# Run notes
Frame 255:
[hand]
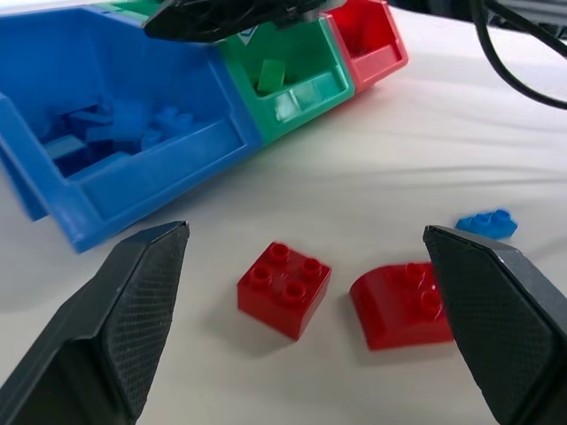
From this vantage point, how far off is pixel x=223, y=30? Approx. 18.5 cm.
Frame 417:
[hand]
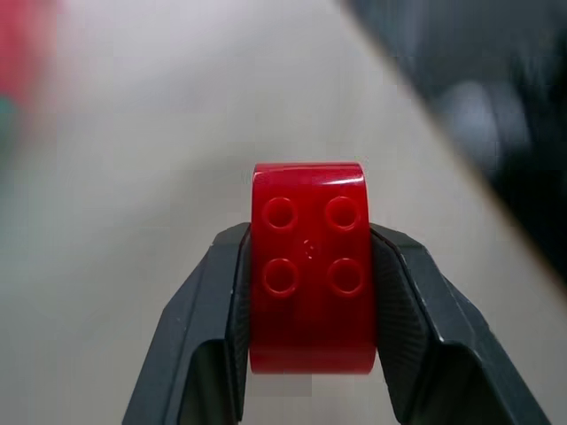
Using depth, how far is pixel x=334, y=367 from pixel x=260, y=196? Approx. 4.4 cm.
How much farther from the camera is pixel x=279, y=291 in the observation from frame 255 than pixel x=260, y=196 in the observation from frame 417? 5.8 cm.
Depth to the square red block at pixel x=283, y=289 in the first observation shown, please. Approx. 14.3 cm.
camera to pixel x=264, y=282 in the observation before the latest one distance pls Approx. 14.4 cm.
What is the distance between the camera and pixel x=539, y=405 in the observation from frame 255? Approx. 6.1 cm.
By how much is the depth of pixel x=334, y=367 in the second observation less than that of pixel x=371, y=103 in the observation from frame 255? 25.7 cm.
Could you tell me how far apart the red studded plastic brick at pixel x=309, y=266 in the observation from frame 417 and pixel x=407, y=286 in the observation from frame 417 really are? Approx. 2.4 cm.
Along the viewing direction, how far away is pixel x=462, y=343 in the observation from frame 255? Approx. 8.1 cm.
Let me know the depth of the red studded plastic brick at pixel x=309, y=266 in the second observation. Approx. 8.1 cm.
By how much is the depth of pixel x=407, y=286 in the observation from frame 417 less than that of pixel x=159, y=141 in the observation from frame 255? 15.7 cm.
